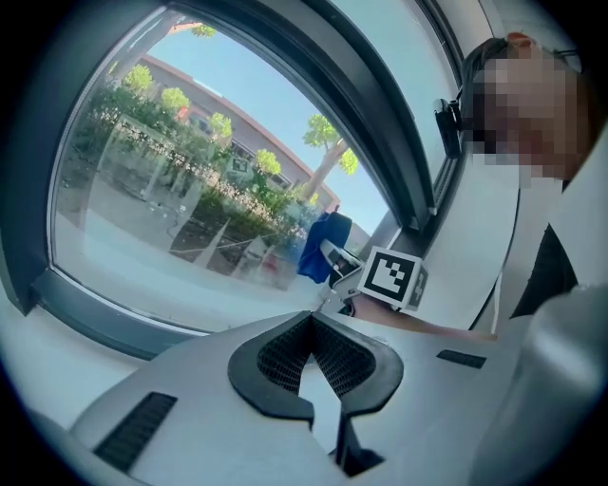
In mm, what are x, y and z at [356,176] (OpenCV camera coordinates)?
(135, -178, 354)

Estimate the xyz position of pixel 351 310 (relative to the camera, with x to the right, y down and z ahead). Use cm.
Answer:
(7.0, 10.8, 20.7)

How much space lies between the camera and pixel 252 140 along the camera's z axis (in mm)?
228

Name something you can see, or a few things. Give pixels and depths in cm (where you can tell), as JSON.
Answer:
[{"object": "frame post", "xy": [381, 123], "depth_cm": 19.1}, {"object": "window glass", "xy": [180, 191]}, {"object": "blue cloth", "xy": [320, 249], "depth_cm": 27.9}]

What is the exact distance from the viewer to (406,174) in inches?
10.42

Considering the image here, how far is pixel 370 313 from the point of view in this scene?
7.18 inches

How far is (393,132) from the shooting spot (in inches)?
8.23

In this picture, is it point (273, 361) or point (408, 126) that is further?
point (408, 126)

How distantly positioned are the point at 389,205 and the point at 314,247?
308 mm

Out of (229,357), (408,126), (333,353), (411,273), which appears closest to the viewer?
(229,357)

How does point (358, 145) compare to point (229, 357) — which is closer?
point (229, 357)

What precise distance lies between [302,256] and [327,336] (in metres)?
0.213

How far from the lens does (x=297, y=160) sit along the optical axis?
28.4 cm

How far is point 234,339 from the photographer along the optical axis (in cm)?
6.4

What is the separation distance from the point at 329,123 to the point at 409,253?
18.49 inches

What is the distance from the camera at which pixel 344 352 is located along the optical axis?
7.0 cm

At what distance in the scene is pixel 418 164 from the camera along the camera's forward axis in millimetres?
273

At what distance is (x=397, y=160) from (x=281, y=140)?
235 mm
